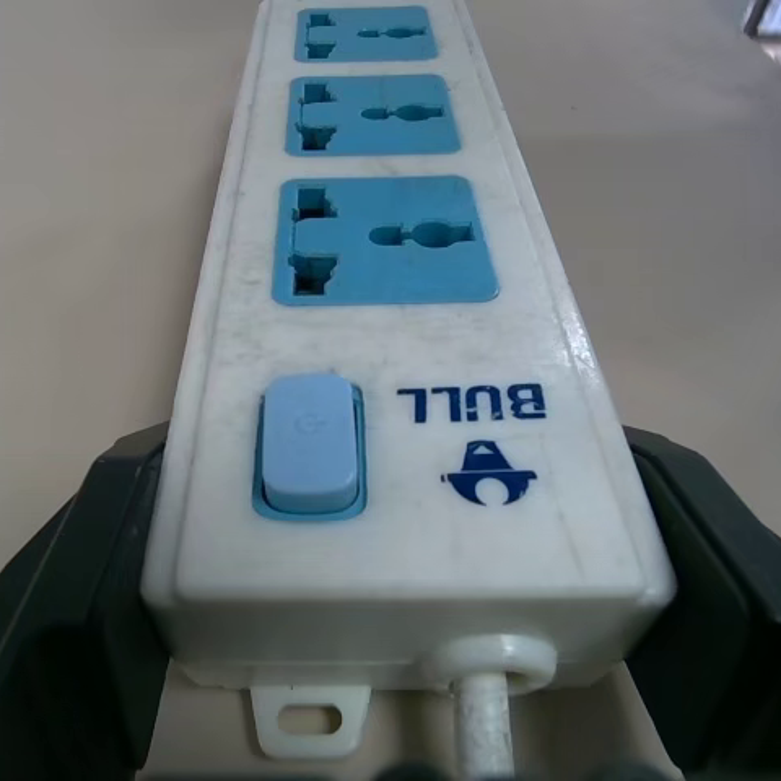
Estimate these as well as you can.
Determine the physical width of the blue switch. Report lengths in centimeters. 1.1
